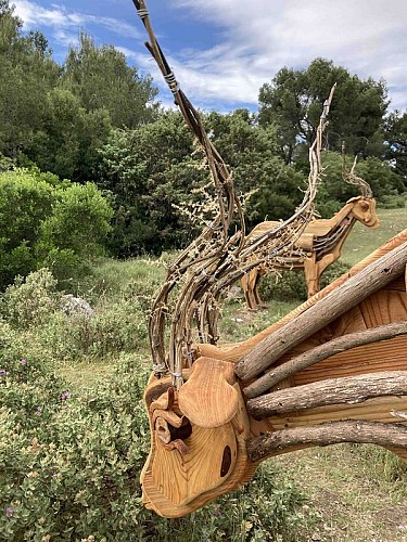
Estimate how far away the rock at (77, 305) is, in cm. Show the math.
Edges: (61, 306), (92, 309)
Actual size: about 33.5 cm
Apparent size = sqrt((92 - 61)^2 + (309 - 306)^2) = 31 px
Focal length: about 490 px
Depth = focal length * actual size / apparent size = 490 * 33.5 / 31 = 529.5 cm
